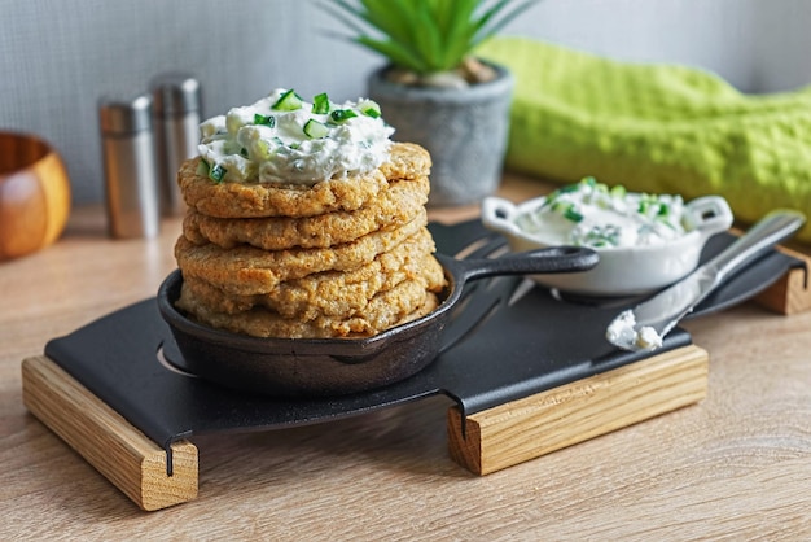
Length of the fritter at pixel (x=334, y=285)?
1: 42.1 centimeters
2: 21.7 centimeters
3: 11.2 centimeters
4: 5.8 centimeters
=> 3
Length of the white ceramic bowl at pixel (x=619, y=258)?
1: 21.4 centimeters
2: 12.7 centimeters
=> 2
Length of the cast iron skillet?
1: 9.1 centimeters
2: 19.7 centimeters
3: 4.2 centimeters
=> 2
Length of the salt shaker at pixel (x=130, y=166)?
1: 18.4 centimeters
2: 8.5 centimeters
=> 2
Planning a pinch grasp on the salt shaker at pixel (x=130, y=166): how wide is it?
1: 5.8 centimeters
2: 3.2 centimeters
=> 2
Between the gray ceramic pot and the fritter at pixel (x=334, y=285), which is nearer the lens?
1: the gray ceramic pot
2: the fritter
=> 2
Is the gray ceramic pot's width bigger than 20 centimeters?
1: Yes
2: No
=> 2
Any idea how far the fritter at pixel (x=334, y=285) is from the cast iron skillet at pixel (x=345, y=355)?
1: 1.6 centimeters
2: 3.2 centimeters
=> 2
